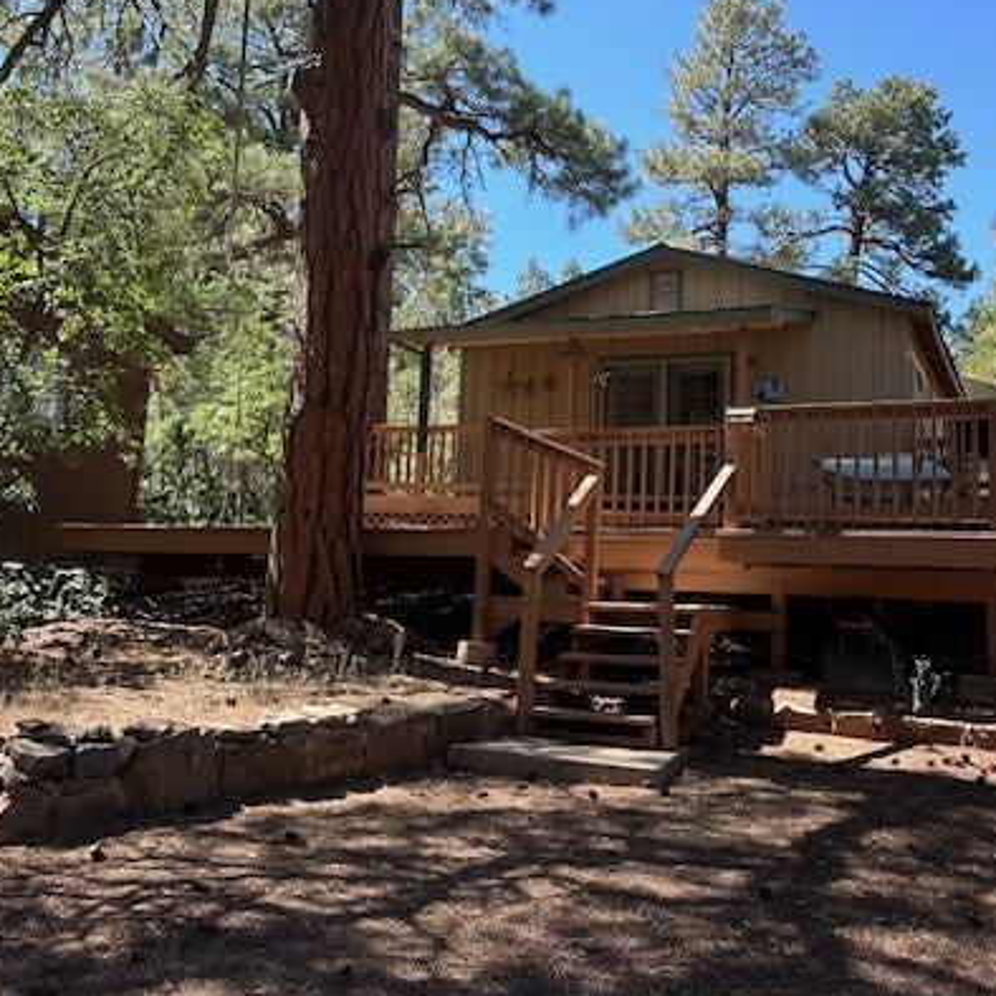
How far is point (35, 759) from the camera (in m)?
4.375
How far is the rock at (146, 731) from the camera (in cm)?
483.4
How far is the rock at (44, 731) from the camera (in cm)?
455.9
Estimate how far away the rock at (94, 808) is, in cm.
445.3
